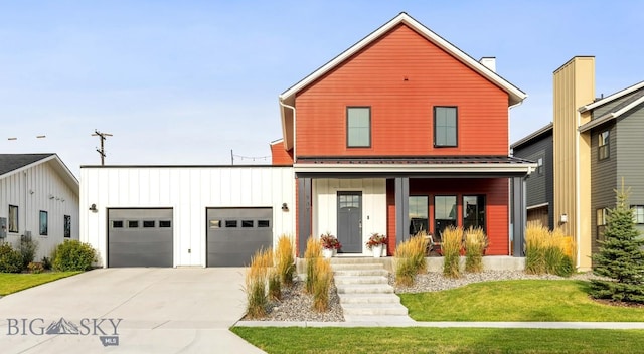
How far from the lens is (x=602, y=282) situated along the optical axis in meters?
14.8

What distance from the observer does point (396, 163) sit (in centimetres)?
1959

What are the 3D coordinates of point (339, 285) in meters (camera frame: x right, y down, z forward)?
(0.43, 2.65, 16.14)

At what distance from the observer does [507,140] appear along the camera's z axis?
837 inches

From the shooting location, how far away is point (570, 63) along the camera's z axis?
79.6 feet

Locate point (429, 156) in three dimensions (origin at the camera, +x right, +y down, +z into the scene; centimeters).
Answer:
(342, -66, 2100)

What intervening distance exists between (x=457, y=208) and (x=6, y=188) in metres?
15.3

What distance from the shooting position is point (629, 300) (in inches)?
576

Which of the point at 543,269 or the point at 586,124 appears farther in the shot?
the point at 586,124

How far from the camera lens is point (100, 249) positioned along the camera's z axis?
21781 millimetres

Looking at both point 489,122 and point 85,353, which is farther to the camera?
point 489,122

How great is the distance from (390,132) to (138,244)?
916 cm

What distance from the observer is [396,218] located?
63.6 feet

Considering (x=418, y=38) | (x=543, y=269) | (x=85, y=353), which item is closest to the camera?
(x=85, y=353)

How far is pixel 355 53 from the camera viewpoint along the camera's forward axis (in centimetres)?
2120

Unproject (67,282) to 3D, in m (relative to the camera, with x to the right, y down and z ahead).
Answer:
(-7.02, 2.90, 18.19)

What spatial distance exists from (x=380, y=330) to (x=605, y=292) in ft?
19.5

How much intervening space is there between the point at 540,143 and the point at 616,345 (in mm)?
20075

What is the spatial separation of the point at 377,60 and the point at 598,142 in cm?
851

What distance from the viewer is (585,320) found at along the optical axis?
43.9ft

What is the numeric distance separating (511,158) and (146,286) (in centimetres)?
1165

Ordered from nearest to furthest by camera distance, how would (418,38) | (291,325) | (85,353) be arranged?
(85,353) < (291,325) < (418,38)
